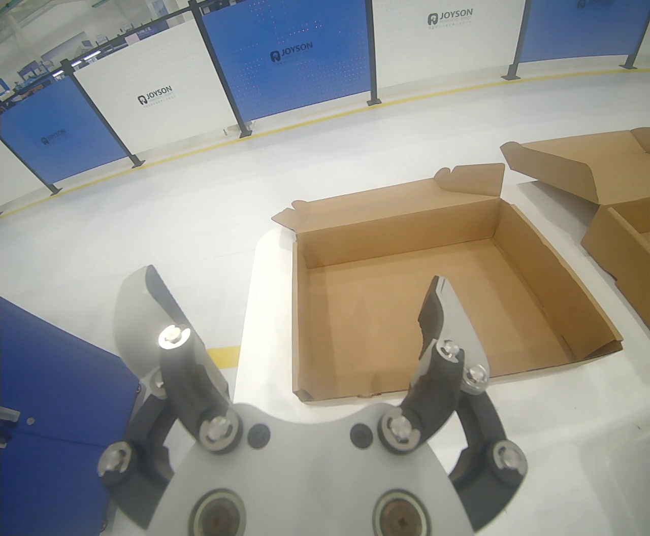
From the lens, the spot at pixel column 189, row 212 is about 6.7 feet away.
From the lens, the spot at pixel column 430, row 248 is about 1.3 feet away.
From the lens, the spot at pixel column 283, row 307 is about 1.2 feet away.
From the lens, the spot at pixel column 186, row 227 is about 6.2 feet away.
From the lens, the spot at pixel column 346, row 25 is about 6.9 feet away.
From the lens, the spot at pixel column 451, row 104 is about 7.5 feet away.
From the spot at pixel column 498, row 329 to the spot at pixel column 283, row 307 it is 1.0 feet.
